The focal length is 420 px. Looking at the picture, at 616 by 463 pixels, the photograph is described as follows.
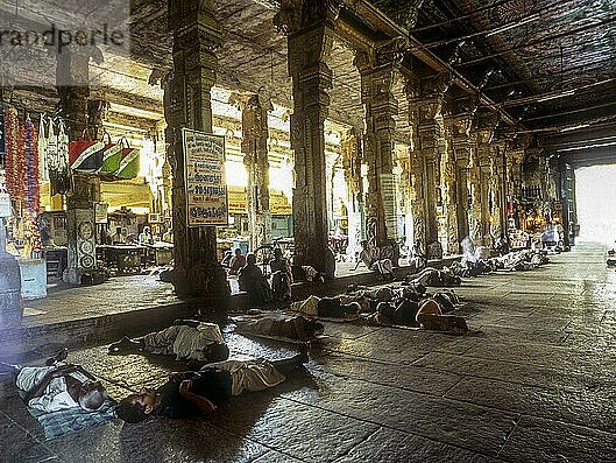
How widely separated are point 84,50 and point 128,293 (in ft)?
23.1

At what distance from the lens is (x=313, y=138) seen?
9.39 metres

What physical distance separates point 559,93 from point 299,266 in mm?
11847

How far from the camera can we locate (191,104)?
23.8 feet

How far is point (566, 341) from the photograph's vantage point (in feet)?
15.6

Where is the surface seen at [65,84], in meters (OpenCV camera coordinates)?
(-6.19, -3.75, 10.69)

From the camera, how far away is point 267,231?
16501 millimetres

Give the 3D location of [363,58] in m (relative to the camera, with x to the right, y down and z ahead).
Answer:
(1.54, -4.75, 11.61)

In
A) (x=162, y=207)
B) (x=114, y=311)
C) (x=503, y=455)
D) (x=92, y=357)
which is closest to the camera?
(x=503, y=455)

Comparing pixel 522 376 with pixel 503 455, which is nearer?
pixel 503 455

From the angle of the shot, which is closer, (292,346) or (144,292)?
(292,346)

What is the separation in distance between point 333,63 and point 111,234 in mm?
11562

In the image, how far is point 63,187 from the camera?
10588 mm

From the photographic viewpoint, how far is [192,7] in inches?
282

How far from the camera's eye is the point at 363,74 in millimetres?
11797

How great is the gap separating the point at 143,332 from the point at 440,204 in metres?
20.0

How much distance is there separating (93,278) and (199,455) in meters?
9.60

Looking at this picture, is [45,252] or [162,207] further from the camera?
[162,207]

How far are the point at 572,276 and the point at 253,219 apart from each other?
10552 mm

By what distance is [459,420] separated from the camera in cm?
281

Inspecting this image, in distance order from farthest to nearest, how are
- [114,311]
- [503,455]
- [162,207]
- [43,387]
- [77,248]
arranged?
[162,207], [77,248], [114,311], [43,387], [503,455]

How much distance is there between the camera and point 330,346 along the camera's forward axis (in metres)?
4.87

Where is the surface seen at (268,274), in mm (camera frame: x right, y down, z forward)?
(-848, 921, 8992)
